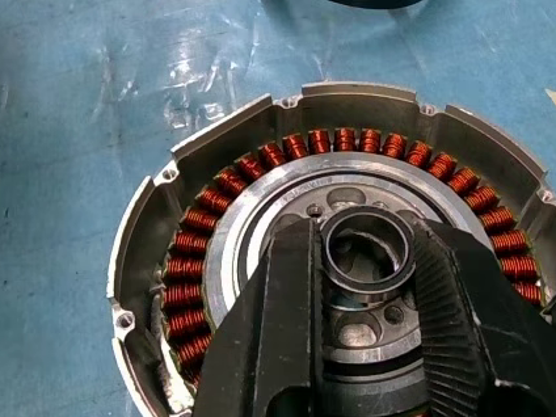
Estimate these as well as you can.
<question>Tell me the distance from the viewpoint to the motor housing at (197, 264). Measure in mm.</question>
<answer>112 mm</answer>
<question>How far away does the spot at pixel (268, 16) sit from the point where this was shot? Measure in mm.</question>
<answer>201 mm</answer>
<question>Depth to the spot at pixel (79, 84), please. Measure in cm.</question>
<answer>18.9 cm</answer>
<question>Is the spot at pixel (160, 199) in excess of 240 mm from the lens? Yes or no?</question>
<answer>no</answer>
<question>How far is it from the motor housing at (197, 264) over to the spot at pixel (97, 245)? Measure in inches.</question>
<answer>2.1 in</answer>
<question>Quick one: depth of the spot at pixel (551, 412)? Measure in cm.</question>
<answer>5.7 cm</answer>
